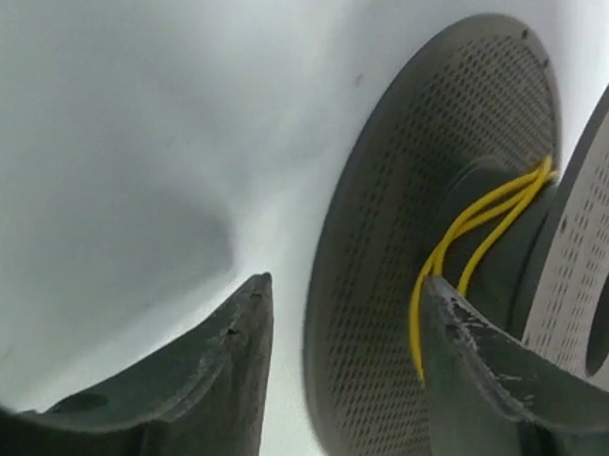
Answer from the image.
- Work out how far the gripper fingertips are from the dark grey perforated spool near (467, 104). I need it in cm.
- 10.1 centimetres
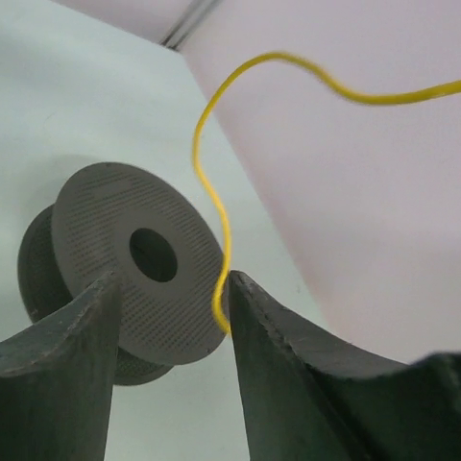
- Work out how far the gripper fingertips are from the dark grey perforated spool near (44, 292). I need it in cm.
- 22.5 centimetres
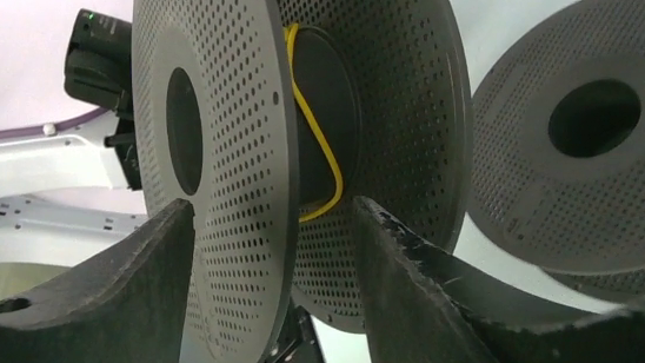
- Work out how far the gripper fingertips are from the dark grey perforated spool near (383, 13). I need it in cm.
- 8.5 centimetres
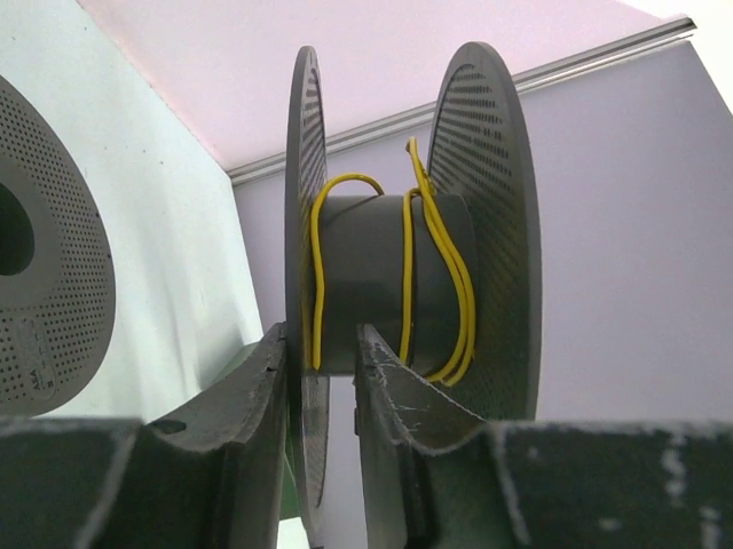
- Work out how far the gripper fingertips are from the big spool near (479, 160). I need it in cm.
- 8.7 centimetres
